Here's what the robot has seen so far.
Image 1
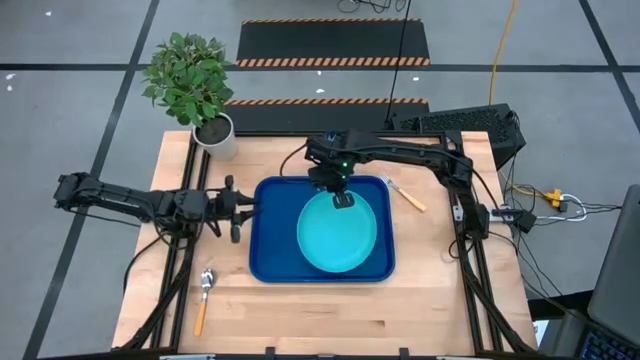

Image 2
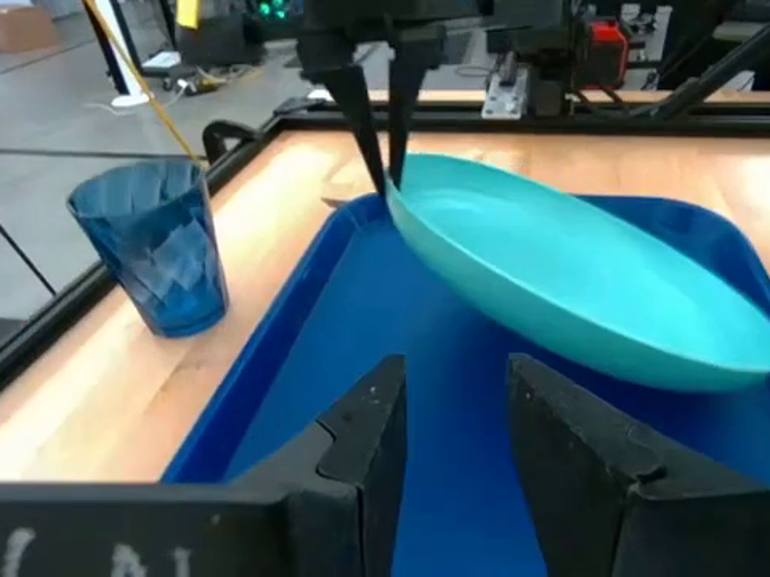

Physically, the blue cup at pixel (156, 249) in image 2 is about 13.3 cm in length.
